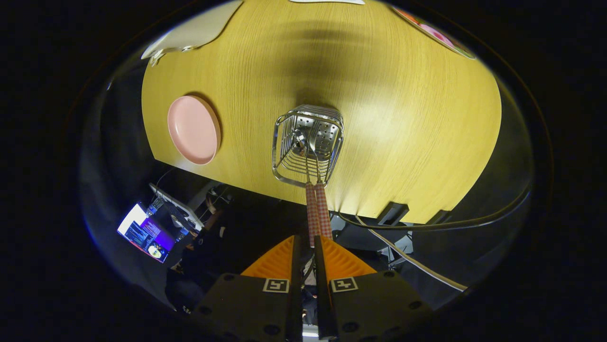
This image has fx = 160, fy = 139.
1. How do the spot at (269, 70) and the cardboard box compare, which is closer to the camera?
There isn't a cardboard box in this view.
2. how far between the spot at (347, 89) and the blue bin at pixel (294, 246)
This image doesn't seem to have a blue bin in it.
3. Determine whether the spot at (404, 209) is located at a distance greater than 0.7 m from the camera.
No.
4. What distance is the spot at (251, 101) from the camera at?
The spot at (251, 101) sits about 0.241 m away.
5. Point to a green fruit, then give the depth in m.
I can't see the green fruit here.
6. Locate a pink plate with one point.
(194, 129)
